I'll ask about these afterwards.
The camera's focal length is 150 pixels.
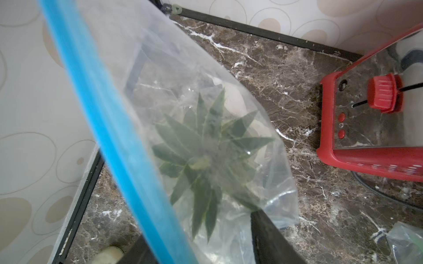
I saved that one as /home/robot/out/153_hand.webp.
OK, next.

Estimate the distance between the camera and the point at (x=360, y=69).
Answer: The point at (x=360, y=69) appears at a camera distance of 24 cm.
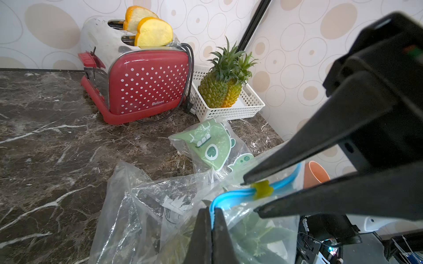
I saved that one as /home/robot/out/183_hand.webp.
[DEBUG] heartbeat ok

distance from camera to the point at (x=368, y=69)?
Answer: In this image, the depth of the point at (x=368, y=69) is roughly 7 cm.
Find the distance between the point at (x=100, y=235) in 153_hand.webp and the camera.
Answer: The point at (x=100, y=235) in 153_hand.webp sits 32 cm from the camera.
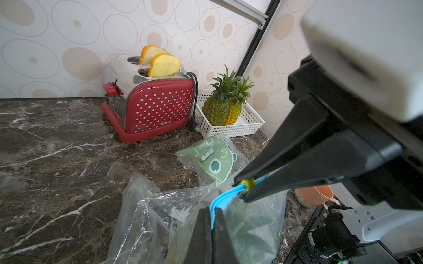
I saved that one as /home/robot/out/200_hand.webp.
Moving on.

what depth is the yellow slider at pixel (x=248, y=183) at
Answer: The distance from the camera to the yellow slider at pixel (x=248, y=183) is 12 cm.
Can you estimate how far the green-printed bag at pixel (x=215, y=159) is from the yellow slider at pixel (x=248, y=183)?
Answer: The 3D distance between the yellow slider at pixel (x=248, y=183) and the green-printed bag at pixel (x=215, y=159) comes to 36 cm.
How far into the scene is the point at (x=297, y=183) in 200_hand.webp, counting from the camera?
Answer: In camera coordinates, the point at (x=297, y=183) in 200_hand.webp has a depth of 9 cm.
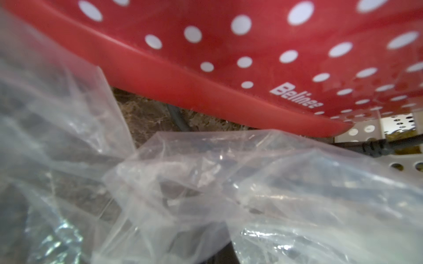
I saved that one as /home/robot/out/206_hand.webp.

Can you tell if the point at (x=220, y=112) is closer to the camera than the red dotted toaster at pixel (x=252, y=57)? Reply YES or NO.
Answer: NO
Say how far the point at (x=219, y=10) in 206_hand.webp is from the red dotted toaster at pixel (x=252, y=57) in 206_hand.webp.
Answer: The direct distance between the point at (x=219, y=10) in 206_hand.webp and the red dotted toaster at pixel (x=252, y=57) in 206_hand.webp works out to 2 cm.
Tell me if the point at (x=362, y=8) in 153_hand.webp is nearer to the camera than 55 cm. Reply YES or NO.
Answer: YES
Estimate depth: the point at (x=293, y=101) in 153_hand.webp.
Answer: Measured from the camera, the point at (x=293, y=101) in 153_hand.webp is 33 cm away.
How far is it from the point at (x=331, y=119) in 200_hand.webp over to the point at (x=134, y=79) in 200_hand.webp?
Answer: The point at (x=331, y=119) in 200_hand.webp and the point at (x=134, y=79) in 200_hand.webp are 41 cm apart.
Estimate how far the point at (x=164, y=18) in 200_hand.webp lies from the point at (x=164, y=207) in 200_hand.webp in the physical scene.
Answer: The 3D distance between the point at (x=164, y=207) in 200_hand.webp and the point at (x=164, y=18) in 200_hand.webp comes to 59 cm.
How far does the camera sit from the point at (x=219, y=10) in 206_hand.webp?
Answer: The estimated depth of the point at (x=219, y=10) in 206_hand.webp from the camera is 4 cm.
